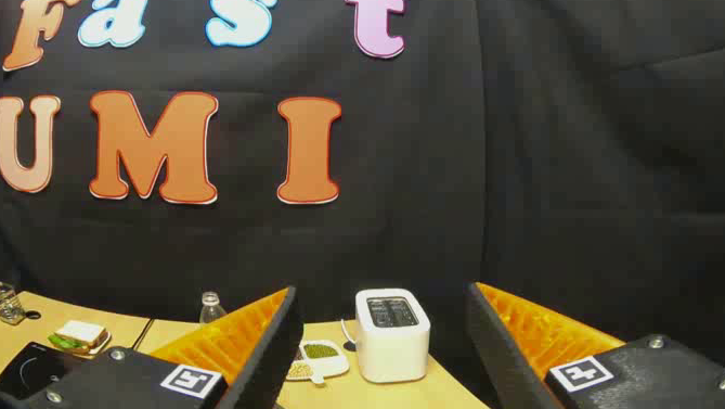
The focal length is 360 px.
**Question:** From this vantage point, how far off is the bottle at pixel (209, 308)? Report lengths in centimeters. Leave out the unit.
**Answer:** 55.0

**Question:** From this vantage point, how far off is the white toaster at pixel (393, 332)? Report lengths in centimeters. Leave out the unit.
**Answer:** 55.1

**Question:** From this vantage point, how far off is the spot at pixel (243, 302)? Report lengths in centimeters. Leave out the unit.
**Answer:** 88.6

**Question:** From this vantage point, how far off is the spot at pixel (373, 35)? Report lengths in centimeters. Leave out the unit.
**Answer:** 84.8

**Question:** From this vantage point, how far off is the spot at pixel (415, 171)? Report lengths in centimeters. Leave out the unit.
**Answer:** 97.1

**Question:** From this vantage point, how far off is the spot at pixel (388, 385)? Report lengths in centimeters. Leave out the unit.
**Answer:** 57.0

